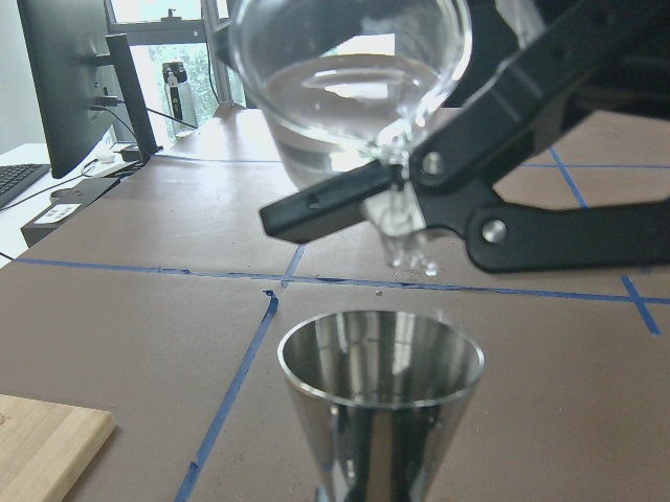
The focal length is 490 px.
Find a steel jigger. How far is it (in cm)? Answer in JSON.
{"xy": [380, 413], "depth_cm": 15.4}
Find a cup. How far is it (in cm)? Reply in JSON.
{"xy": [344, 94], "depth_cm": 15.0}
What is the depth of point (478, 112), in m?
0.118
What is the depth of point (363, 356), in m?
0.197
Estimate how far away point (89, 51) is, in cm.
98.1
